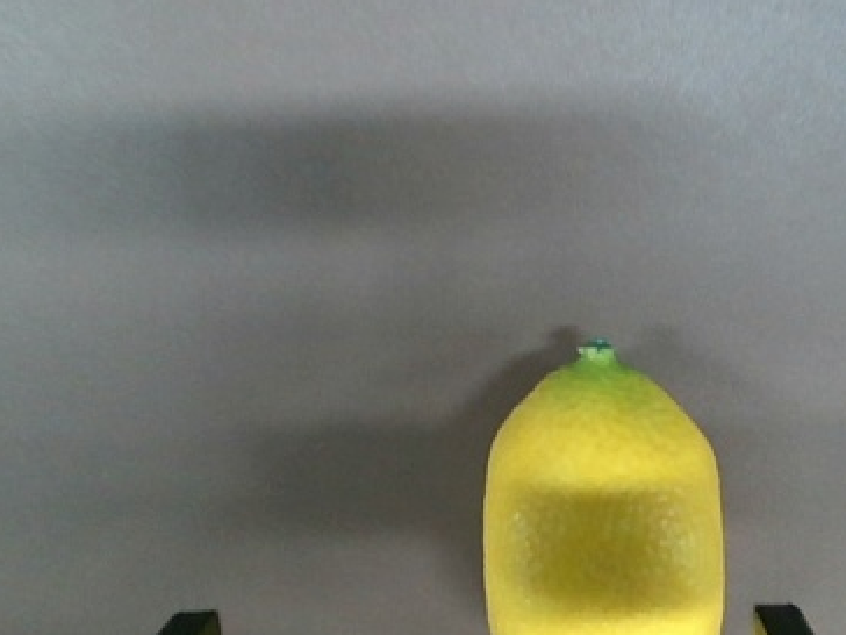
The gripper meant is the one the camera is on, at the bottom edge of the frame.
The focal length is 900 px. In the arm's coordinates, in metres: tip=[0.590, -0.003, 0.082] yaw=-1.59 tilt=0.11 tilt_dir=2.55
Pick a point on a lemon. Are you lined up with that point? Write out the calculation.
Lemon: at (603, 526)
Where the gripper would land: (508, 530)
Error right in the picture ≈ 0.021 m
Error up in the picture ≈ 0.002 m
Picture right, in the arm's axes = (cos(yaw), sin(yaw)) = (cos(-1.59), sin(-1.59)) = (-0.019, -1.000)
Picture up, in the arm's axes = (-sin(yaw), cos(yaw)) = (1.000, -0.019)
Move = error right * picture right + error up * picture up = 0.021 * (-0.019, -1.000) + 0.002 * (1.000, -0.019) = (0.002, -0.021) m
New position = tip + move = (0.590, -0.003) + (0.002, -0.021) = (0.592, -0.024) m
Distance to move = sqrt(0.002^2 + (-0.021)^2) = 0.021 m
Lined up (within 0.02 m)? 0.021 >= 0.02, so no
